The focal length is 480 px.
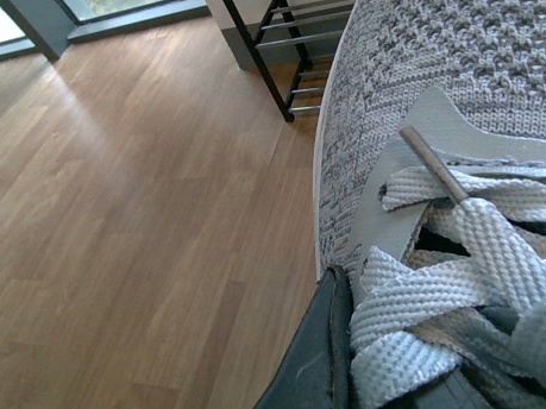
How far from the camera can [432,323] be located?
0.228ft

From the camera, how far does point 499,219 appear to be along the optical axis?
0.07m

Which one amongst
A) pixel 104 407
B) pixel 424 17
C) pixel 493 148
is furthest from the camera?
pixel 104 407

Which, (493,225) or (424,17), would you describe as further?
(424,17)

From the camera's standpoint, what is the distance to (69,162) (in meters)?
1.41

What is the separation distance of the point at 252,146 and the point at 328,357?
106.2cm

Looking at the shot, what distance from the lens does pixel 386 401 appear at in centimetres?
6.5

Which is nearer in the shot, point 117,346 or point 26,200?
point 117,346

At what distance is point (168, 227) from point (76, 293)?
0.23 meters

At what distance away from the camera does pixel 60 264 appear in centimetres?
112.3

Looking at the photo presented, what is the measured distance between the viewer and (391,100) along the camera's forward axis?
0.354 feet

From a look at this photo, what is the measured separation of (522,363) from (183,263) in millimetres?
941

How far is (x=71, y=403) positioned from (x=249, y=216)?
1.524ft

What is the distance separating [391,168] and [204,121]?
3.963 ft

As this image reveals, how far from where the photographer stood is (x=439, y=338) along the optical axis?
0.07 metres

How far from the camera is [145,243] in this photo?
105.6 cm

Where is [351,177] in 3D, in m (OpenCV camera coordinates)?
(0.018, -0.006, 0.105)

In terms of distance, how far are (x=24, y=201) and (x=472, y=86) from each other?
1466 mm

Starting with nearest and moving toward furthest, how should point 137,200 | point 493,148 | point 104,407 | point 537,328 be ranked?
point 537,328
point 493,148
point 104,407
point 137,200

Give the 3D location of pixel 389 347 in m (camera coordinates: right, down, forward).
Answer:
(0.017, 0.020, 0.068)

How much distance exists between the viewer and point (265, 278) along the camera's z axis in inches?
34.75

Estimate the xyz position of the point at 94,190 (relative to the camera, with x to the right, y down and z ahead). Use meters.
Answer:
(-0.460, -0.037, 1.261)

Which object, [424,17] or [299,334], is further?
[424,17]
